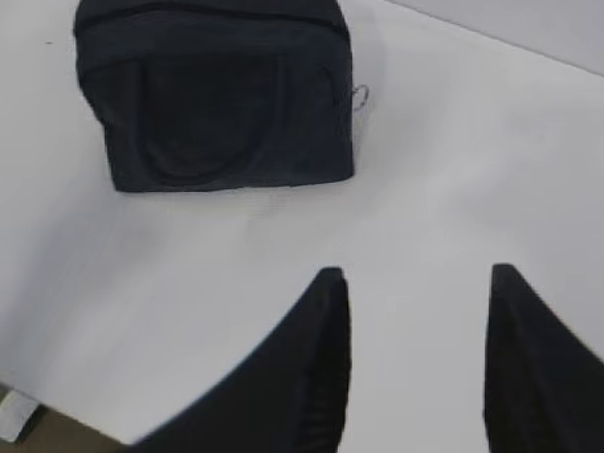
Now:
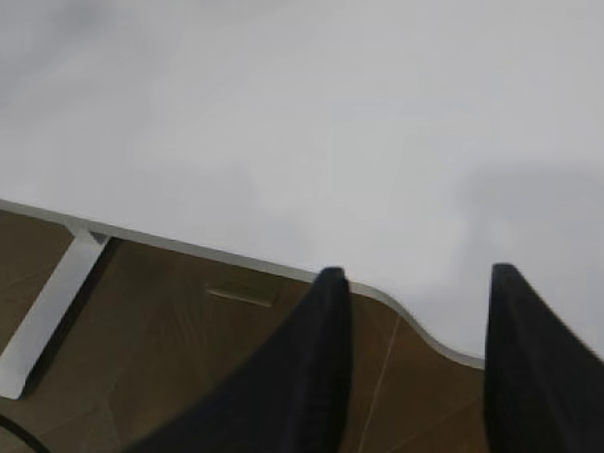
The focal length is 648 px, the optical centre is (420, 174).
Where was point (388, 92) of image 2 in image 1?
[378, 362]
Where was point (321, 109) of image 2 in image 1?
hidden
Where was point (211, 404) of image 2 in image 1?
on the gripper
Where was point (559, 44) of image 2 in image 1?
hidden
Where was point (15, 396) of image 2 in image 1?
[10, 440]
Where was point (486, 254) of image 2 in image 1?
out of view
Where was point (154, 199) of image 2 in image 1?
hidden
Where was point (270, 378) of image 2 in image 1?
on the gripper
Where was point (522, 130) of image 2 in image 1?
[476, 419]
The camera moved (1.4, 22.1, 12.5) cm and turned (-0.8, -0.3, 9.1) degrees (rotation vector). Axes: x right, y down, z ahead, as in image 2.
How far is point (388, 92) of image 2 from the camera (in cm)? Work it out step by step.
Match in image 1: (378, 362)
Lens distortion: small
With the camera's turn undone = (378, 362) rotated by (0.8, 0.3, -9.1) degrees = (411, 356)
Disparity in y = 356 − 92 = 264 px
Pixels from centre = 356 − 174 = 182 px
Depth = (focal length × move down − pixels from centre × move ahead) ÷ disparity = (648 × 22.1 − 182 × 12.5) ÷ 264 = (14320.8 − 2275) ÷ 264 = 12045.8 ÷ 264 = 45.6 cm
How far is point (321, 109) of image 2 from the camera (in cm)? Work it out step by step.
Match in image 1: hidden, so can't triangulate
Estimated depth ≈ 45.1 cm
